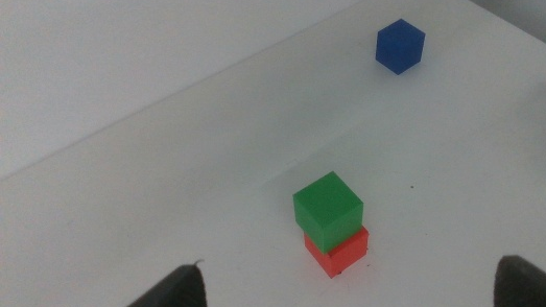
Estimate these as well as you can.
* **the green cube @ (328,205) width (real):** 64 mm
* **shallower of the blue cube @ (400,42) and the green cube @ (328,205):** The green cube
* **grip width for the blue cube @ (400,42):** 75 mm
